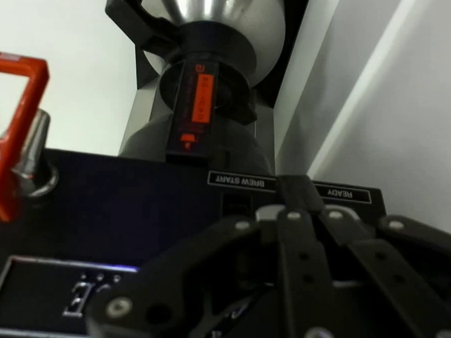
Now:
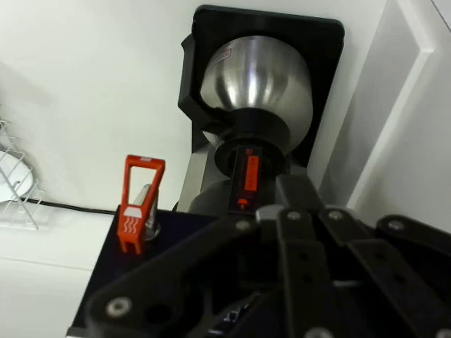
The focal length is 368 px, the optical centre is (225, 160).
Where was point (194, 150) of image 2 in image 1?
[140, 86]
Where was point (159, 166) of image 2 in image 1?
[35, 70]
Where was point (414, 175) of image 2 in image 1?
[415, 108]
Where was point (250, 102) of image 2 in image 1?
[207, 14]
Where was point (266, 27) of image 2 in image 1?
out of view
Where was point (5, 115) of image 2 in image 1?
out of view
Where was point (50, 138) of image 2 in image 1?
out of view
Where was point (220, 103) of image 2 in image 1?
[166, 14]
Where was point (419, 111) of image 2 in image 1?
[428, 23]
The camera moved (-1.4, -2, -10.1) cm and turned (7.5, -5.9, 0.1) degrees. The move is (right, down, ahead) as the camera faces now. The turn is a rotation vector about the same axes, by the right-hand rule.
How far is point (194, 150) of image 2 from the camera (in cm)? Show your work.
Match in image 1: (140, 86)
Lens distortion: small
With the camera's turn undone = (140, 86) rotated by (-7.5, 5.9, -0.1) degrees = (180, 136)
Parallax in x = 180 - 194 = -14 px
Pixels from centre = 180 - 225 = -45 px
Depth = (focal length · move right - pixels from centre · move ahead) / parallax = (368 · (-1.4) - (-45) · (-10.1)) / (-14) = (-515.2 - 454.5) / (-14) = -969.7 / (-14) = 69.3 cm
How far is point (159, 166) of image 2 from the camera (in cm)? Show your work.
Match in image 1: (35, 70)
Lens distortion: small
With the camera's turn undone = (35, 70) rotated by (-7.5, 5.9, -0.1) degrees = (84, 123)
Parallax in x = 84 - 159 = -75 px
Pixels from centre = 84 - 225 = -141 px
Depth = (focal length · move right - pixels from centre · move ahead) / parallax = (368 · (-1.4) - (-141) · (-10.1)) / (-75) = (-515.2 - 1424.1) / (-75) = -1939.3 / (-75) = 25.9 cm
